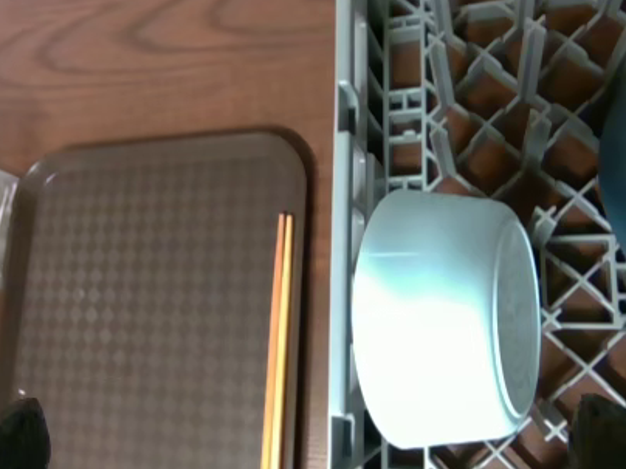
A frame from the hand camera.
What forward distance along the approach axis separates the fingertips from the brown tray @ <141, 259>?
roughly 0.323m
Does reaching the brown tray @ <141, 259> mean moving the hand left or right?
left
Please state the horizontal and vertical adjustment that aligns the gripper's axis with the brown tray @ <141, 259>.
0.152m to the left, 0.113m down
